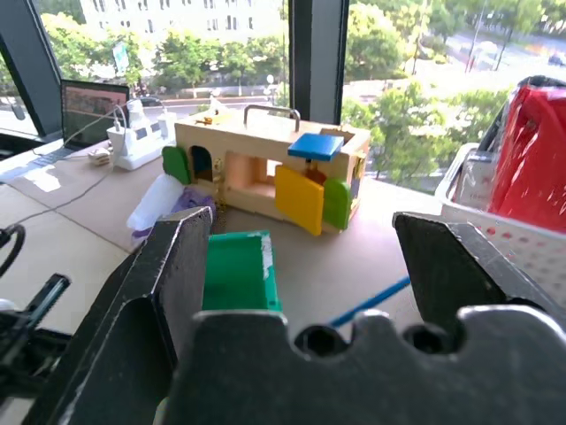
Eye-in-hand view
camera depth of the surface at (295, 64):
937 mm.
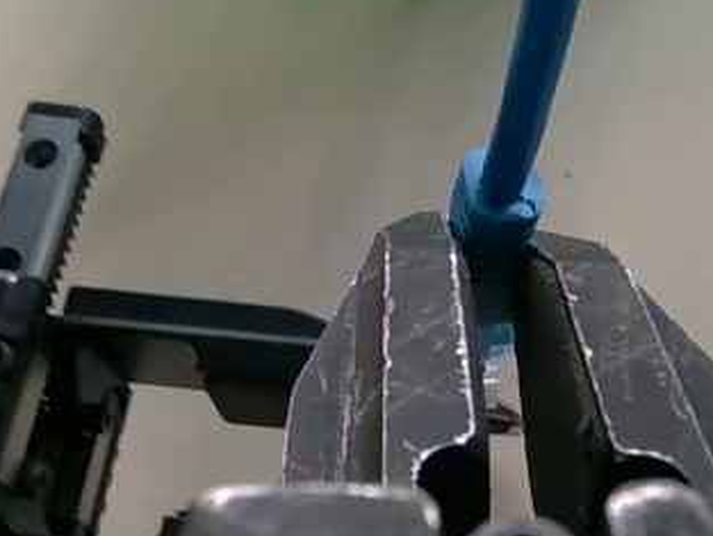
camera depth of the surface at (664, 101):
171 mm.
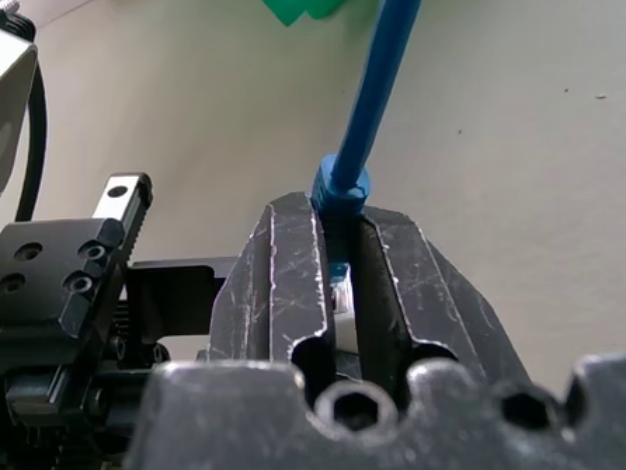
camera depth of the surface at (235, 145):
225 mm.
